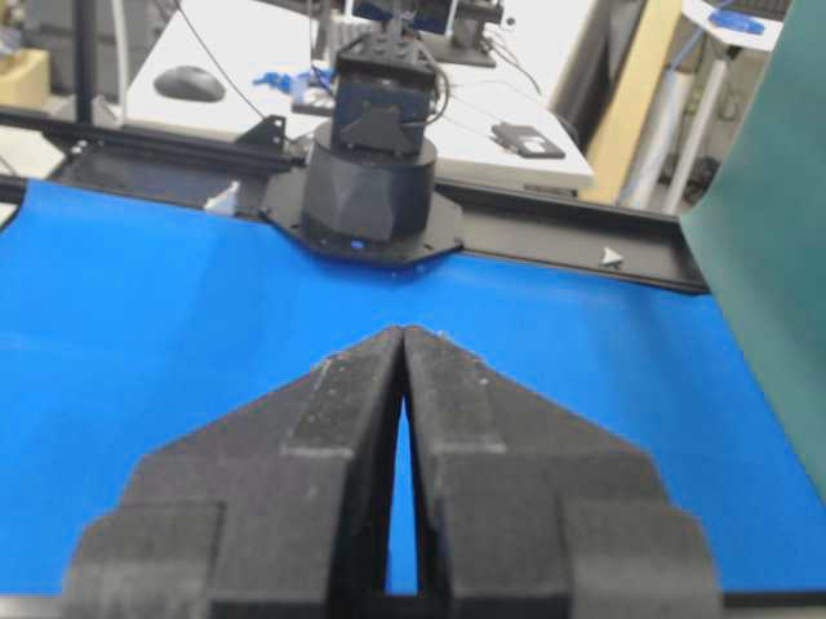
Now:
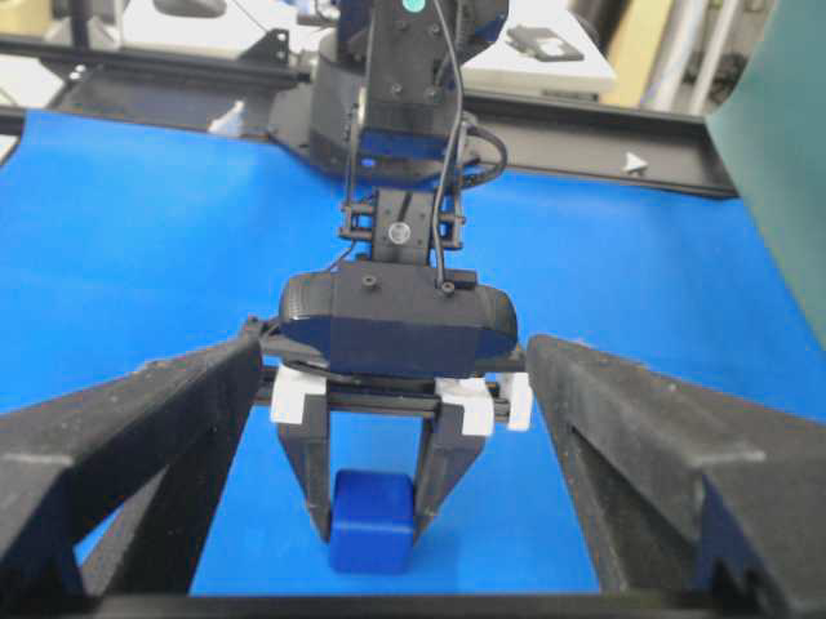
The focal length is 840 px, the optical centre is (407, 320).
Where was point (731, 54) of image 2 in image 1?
[704, 158]
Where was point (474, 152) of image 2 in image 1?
[458, 239]
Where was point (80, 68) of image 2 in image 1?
[82, 143]
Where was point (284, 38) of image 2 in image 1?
[281, 124]
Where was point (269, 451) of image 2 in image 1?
hidden
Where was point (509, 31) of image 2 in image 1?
[493, 128]
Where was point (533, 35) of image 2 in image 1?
[517, 133]
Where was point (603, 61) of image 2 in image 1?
[582, 159]
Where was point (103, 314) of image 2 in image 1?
[94, 379]
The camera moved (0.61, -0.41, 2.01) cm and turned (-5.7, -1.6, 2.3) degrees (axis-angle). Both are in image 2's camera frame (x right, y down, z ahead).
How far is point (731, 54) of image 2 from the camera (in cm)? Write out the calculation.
In image 1: (704, 158)
Lens distortion: small
Without the rotation = (704, 158) rotated by (5.7, 1.6, -2.3) degrees = (730, 54)
Parallax in x = 730 - 731 = -1 px, too small to triangulate
Estimated depth ≈ 298.4 cm
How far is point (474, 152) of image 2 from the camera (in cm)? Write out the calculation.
In image 1: (458, 239)
Lens distortion: small
Without the rotation = (458, 239) rotated by (5.7, 1.6, -2.3) degrees = (477, 151)
Parallax in x = 477 - 474 = 3 px, too small to triangulate
Estimated depth ≈ 78.1 cm
